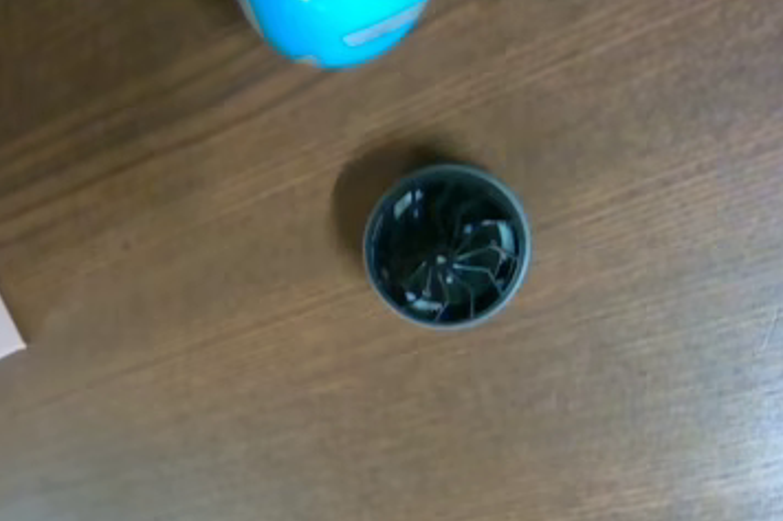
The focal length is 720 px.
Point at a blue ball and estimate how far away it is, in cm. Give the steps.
Pixel: (331, 14)
Opposite edges: (247, 17), (416, 17)
Apparent span = 416 - 247 = 169 px
True span ≈ 4.9 cm
Distance = focal length * true span / apparent span = 720 * 4.9 / 169 = 20.9 cm
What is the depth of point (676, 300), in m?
0.238
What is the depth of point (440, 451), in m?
0.278
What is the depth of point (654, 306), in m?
0.241
